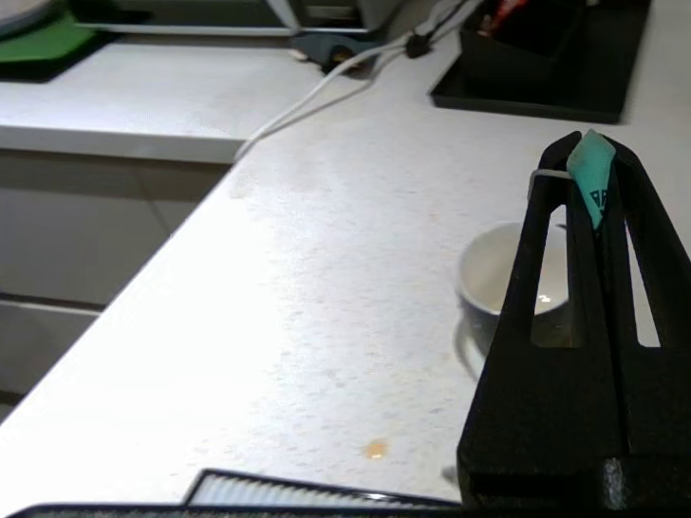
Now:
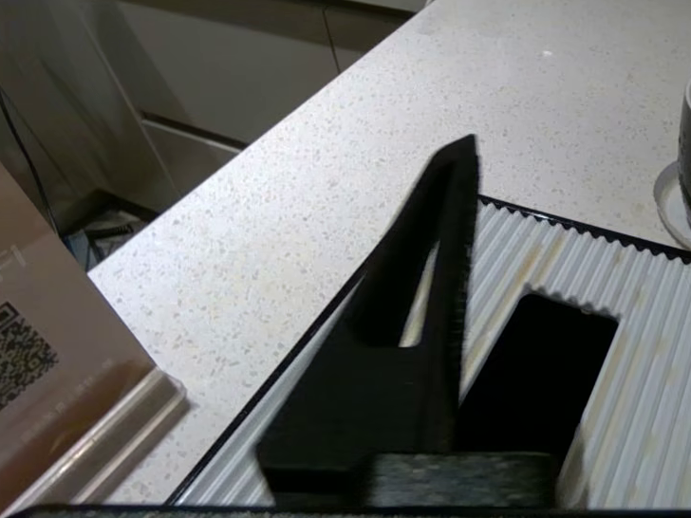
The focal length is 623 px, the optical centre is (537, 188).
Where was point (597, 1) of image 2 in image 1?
[400, 136]
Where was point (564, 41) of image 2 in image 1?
[371, 186]
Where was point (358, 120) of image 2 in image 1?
[173, 311]
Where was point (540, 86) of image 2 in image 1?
[350, 241]
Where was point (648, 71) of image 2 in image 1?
[449, 207]
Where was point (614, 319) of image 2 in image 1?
out of view
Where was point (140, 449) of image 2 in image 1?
out of view
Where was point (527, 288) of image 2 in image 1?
out of view
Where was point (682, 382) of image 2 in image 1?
out of view
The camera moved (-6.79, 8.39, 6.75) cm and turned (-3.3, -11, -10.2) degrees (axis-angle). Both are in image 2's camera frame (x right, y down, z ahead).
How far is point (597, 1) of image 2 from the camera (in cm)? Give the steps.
Match in image 1: (400, 136)
Lens distortion: small
Corrected for the turn = (400, 136) rotated by (3.3, 11, 10.2) degrees = (535, 89)
Shift in y = 89 − 1 = 88 px
Pixels from centre = 89 − 188 = -99 px
Depth = (focal length × move down − pixels from centre × move ahead) ÷ shift = (623 × 8.39 − (-99) × 6.75) ÷ 88 = (5226.97 − (-668.25)) ÷ 88 = 5895.22 ÷ 88 = 67.0 cm
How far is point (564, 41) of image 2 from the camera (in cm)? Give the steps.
Match in image 1: (371, 186)
Lens distortion: small
Corrected for the turn = (371, 186) rotated by (3.3, 11, 10.2) degrees = (499, 133)
Shift in y = 133 − 41 = 92 px
Pixels from centre = 133 − 188 = -55 px
Depth = (focal length × move down − pixels from centre × move ahead) ÷ shift = (623 × 8.39 − (-55) × 6.75) ÷ 92 = (5226.97 − (-371.25)) ÷ 92 = 5598.22 ÷ 92 = 60.9 cm
